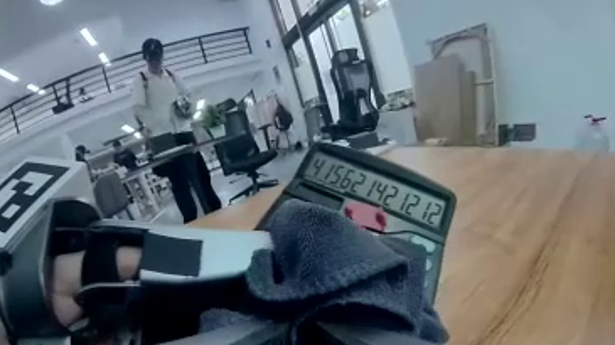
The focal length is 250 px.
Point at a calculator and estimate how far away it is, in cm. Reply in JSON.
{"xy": [378, 192], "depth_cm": 17.4}
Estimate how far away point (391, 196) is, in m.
0.172
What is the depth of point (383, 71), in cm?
363.4
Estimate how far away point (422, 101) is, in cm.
272.6
